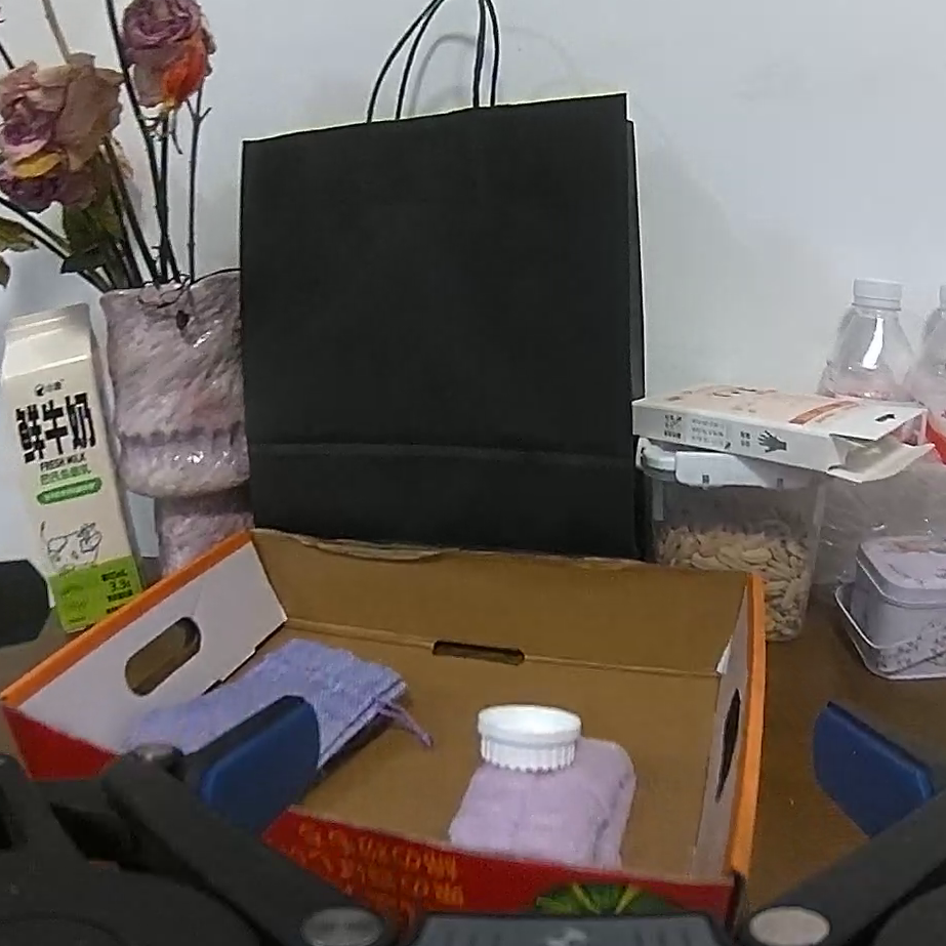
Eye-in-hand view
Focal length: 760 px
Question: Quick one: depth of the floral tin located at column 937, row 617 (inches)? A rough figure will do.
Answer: I'd say 16 in.

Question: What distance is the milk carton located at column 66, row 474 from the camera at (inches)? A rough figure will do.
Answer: About 18 in from the camera.

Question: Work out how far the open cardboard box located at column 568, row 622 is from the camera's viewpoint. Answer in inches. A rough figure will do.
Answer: I'd say 17 in.

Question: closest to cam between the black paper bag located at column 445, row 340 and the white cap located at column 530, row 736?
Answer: The white cap is closer.

